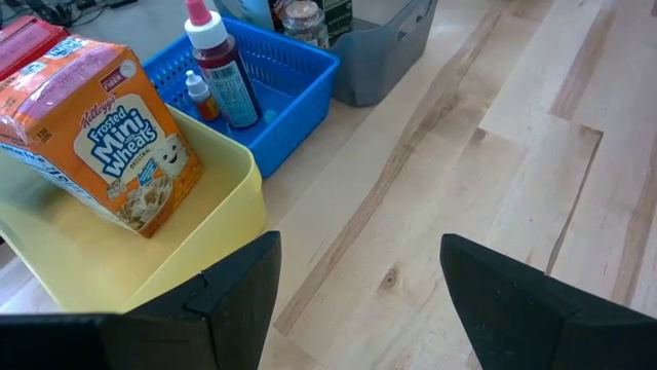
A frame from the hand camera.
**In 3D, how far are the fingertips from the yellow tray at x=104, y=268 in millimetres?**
230 millimeters

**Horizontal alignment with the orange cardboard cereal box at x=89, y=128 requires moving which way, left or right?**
left

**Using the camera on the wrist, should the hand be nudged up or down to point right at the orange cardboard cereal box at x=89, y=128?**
up

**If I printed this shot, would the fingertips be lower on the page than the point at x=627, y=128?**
yes

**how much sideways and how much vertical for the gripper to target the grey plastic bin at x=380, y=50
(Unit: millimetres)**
28 millimeters to the right, 68 millimeters up

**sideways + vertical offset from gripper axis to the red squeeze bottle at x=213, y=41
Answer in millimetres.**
97 millimeters to the left, 73 millimeters up

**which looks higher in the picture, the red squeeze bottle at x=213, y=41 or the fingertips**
the red squeeze bottle at x=213, y=41

